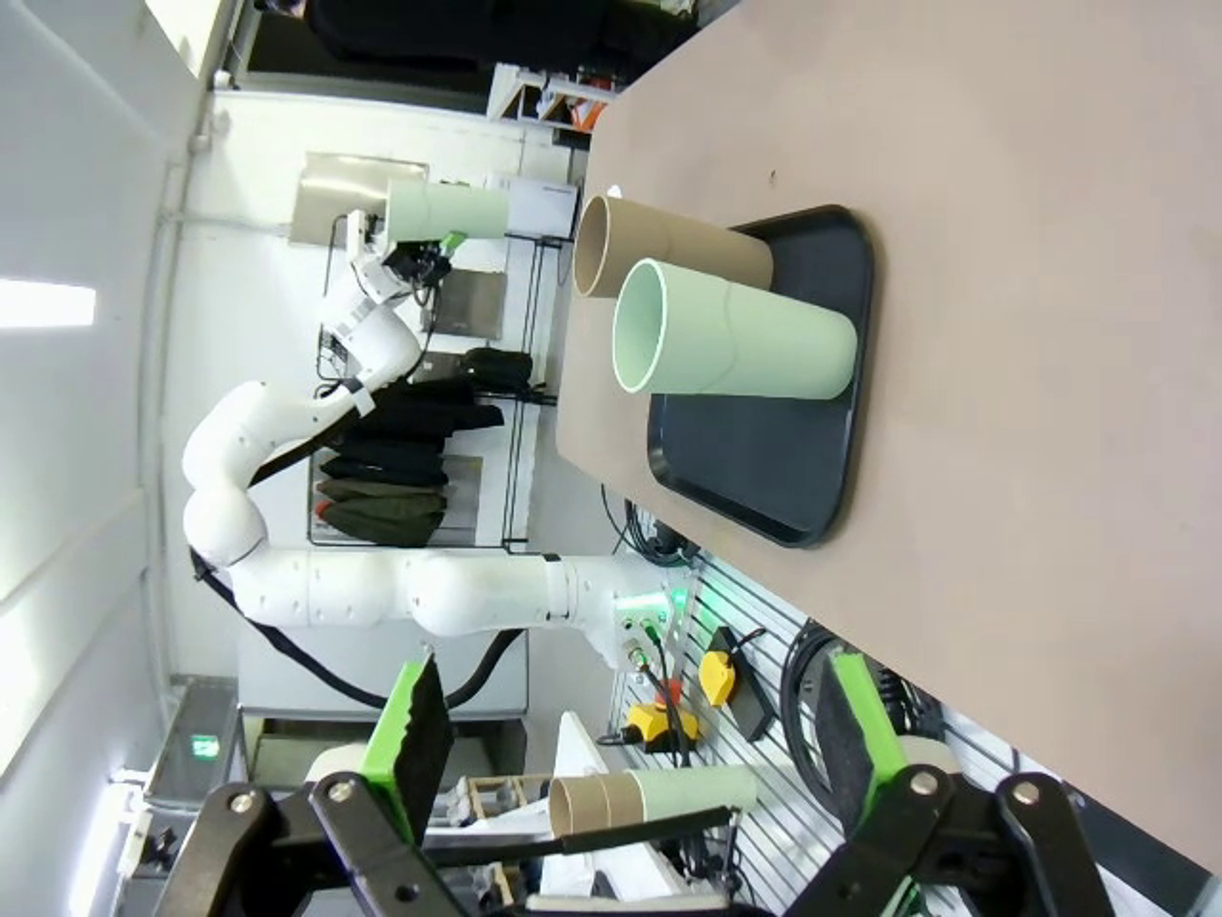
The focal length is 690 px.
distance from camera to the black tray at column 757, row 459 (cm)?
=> 59.4cm
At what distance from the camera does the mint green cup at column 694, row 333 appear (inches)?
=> 16.1in
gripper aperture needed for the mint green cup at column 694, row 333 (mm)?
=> 73mm
